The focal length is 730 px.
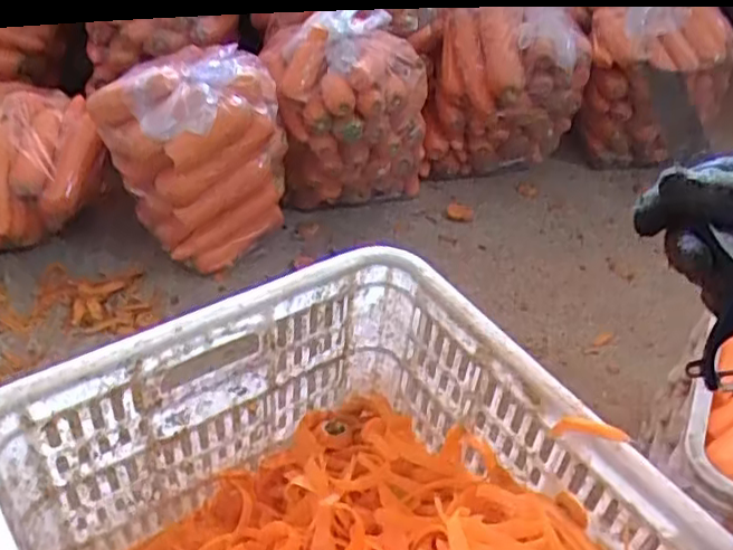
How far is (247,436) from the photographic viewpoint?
2.473 ft

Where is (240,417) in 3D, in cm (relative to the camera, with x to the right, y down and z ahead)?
(-12.6, 14.3, 72.9)

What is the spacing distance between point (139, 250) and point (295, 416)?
0.547 m

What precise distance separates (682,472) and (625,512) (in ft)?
0.343

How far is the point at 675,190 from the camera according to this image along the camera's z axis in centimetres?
36.5

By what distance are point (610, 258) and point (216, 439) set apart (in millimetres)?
785

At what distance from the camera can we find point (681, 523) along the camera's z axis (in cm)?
51.0

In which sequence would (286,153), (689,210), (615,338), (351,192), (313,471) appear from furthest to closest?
(351,192), (286,153), (615,338), (313,471), (689,210)

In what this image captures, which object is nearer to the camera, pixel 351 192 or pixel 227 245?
pixel 227 245

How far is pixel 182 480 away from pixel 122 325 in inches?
16.01

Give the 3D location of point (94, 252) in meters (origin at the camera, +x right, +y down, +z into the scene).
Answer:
(-0.472, -0.040, 1.263)

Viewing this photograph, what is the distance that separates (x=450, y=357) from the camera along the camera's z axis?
0.682m

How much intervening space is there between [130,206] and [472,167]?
2.245ft

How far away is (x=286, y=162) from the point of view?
125.5cm

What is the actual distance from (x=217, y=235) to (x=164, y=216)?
0.276 feet

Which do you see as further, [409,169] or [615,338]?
[409,169]

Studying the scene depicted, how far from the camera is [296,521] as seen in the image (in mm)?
707

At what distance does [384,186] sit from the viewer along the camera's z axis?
1362 mm

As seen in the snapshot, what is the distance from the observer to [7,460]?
0.566 metres

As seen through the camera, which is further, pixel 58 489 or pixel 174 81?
pixel 174 81

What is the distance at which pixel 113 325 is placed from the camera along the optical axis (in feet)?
3.528

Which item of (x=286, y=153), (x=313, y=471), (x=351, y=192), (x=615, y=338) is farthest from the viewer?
(x=351, y=192)

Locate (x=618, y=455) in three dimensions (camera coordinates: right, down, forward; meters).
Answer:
(0.186, 0.133, 0.538)
